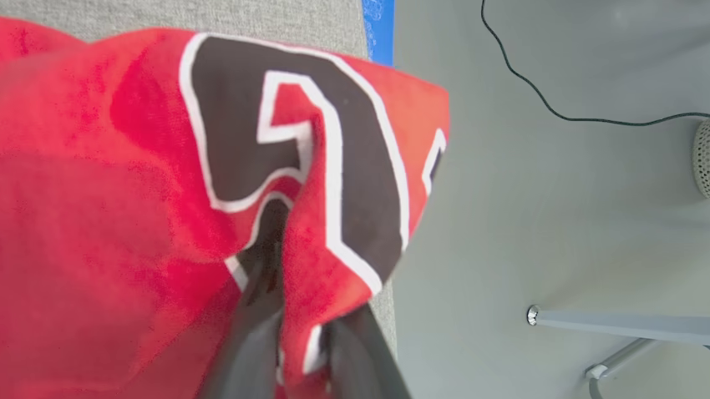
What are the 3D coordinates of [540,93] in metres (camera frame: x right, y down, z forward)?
(0.401, -0.232, 0.978)

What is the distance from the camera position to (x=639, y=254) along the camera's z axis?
3.825 ft

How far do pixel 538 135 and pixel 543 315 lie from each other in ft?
1.293

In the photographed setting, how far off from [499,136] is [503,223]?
0.179 metres

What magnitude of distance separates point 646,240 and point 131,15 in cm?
134.9

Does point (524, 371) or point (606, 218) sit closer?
point (524, 371)

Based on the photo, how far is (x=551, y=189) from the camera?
0.989m

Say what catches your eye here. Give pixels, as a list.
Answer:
- black cable (548,105)
- garment (4,223)

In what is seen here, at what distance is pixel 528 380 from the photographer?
95.9 centimetres

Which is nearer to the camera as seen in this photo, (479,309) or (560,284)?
(479,309)

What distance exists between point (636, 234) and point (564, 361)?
38.3 centimetres

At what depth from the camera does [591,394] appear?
1.076m

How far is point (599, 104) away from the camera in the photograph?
1.091 meters

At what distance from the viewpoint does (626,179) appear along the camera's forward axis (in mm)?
1143

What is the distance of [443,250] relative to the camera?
0.820m

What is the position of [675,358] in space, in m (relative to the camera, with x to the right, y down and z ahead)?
(0.869, 0.436, 1.239)

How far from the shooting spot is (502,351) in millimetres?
905
